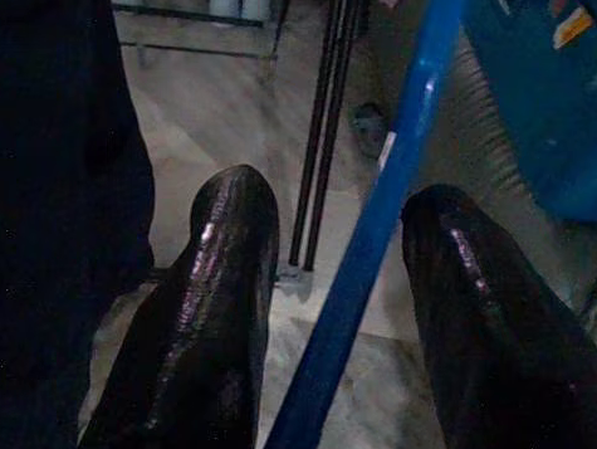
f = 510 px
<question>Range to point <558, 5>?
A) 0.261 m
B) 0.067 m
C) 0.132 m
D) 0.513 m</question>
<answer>D</answer>
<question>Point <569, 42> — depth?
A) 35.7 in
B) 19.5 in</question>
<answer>B</answer>
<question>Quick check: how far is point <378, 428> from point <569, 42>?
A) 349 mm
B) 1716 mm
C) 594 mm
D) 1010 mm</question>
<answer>C</answer>
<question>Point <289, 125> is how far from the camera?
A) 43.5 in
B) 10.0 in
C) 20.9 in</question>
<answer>A</answer>
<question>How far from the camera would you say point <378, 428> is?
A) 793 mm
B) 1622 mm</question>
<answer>A</answer>
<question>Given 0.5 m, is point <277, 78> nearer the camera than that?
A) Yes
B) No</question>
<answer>B</answer>
